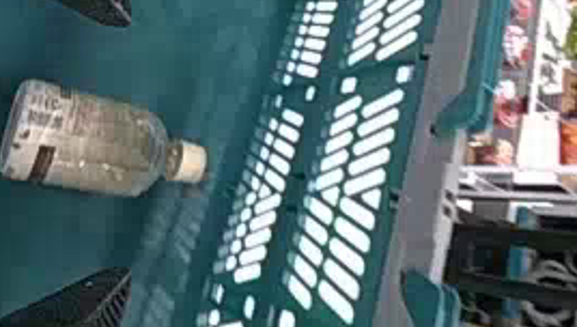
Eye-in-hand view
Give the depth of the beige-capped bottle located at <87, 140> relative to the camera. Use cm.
30.2 cm

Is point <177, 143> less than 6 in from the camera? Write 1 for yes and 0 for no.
0

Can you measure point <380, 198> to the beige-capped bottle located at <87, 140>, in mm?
186 mm

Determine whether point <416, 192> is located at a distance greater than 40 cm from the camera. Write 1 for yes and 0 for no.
0

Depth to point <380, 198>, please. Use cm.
27.5 cm

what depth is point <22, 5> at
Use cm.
34.0 cm

